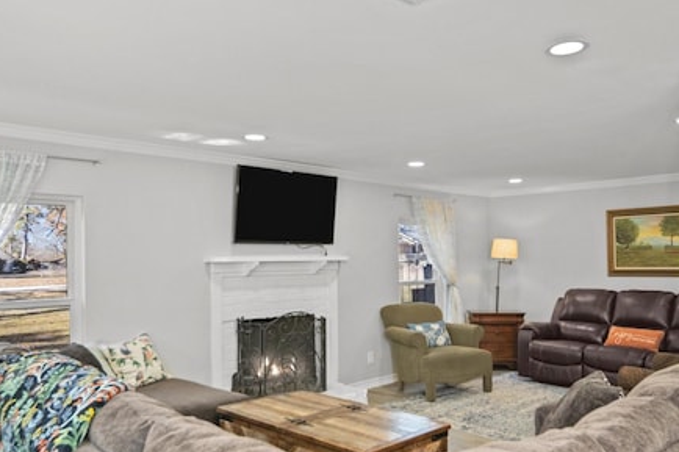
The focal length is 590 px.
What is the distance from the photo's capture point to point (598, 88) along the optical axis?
117 inches

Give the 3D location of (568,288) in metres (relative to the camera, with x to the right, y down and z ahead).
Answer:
(2.81, 0.77, 7.02)

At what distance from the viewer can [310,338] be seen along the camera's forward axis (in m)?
5.60

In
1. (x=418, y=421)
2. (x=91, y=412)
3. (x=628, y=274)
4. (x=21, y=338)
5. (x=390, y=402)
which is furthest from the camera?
(x=628, y=274)

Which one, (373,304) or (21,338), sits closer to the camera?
(21,338)

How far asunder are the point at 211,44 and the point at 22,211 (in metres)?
2.36

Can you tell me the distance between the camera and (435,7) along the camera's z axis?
6.66ft

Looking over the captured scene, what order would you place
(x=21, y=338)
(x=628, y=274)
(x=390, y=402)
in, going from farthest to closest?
(x=628, y=274), (x=390, y=402), (x=21, y=338)

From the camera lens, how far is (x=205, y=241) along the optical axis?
491 centimetres

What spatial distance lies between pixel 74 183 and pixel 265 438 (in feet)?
7.36

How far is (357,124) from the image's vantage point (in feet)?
12.6

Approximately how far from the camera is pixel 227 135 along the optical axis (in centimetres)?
419

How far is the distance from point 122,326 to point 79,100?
182 cm

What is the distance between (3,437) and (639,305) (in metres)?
5.74

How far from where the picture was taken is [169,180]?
4.71 meters

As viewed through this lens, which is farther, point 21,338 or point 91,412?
point 21,338

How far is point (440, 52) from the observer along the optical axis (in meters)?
2.49

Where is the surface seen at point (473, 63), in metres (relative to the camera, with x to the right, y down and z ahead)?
(0.60, -0.73, 2.62)

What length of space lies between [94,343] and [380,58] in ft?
9.80

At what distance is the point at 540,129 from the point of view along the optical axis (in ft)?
13.0

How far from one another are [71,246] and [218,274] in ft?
3.82

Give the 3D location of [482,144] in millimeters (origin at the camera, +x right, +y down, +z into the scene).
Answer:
(1115, -630, 4514)

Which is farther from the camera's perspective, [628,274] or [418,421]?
[628,274]
